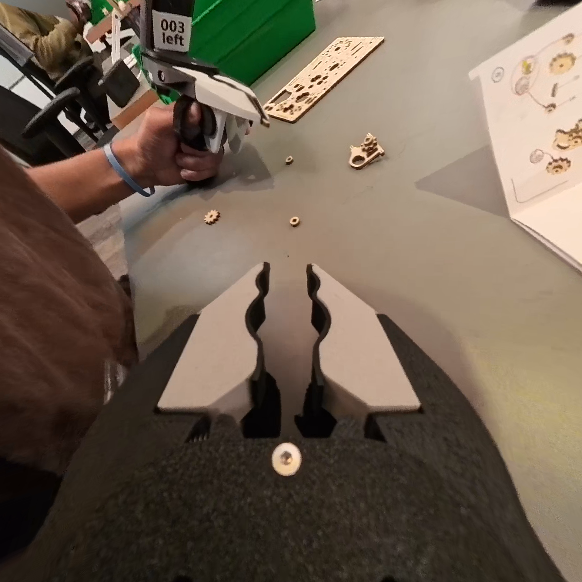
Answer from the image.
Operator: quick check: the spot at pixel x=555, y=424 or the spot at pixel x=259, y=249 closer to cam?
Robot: The spot at pixel x=555, y=424 is closer to the camera.
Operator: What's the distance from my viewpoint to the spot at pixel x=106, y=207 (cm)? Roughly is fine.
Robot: About 34 centimeters from the camera.
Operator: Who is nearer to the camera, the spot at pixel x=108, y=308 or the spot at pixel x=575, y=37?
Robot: The spot at pixel x=575, y=37, by the look of it.
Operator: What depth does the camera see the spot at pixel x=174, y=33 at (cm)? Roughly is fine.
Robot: Close to 25 centimeters.
